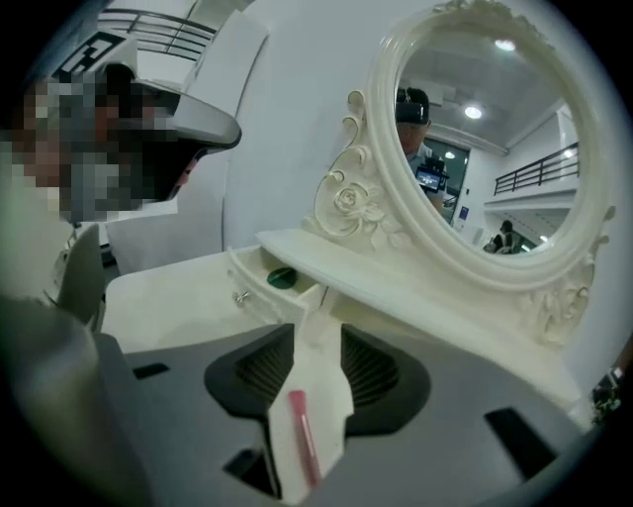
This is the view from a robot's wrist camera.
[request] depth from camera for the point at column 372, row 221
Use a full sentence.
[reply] The point at column 372, row 221 is at a depth of 259 mm.
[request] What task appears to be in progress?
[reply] The gripper appears to be handling a slender pink object at a dressing table.
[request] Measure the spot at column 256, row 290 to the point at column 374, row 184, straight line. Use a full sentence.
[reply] The spot at column 256, row 290 and the point at column 374, row 184 are 254 mm apart.
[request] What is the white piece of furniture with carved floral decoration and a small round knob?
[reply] A dressing table
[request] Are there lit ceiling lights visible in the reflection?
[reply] Yes, they are visible.
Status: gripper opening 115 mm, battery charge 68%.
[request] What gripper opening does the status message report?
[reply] 115 mm
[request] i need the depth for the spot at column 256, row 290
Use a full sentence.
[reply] The distance from the camera to the spot at column 256, row 290 is 175 mm.
